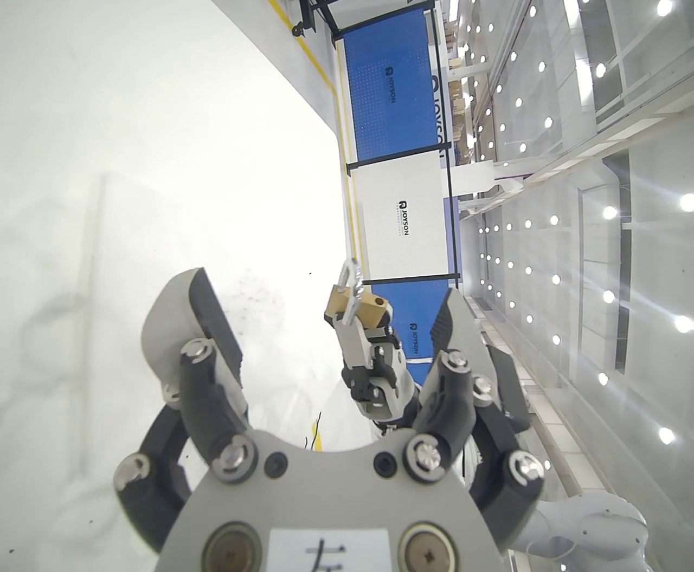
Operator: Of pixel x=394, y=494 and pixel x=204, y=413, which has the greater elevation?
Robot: pixel x=394, y=494
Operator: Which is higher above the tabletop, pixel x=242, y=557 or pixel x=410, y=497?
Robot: pixel x=410, y=497
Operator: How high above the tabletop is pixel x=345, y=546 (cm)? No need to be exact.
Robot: around 18 cm
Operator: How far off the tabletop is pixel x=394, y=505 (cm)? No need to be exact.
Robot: around 19 cm
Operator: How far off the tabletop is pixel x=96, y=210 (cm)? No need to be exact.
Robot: around 0 cm
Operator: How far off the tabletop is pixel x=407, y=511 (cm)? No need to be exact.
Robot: around 19 cm
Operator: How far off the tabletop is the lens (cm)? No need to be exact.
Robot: around 20 cm
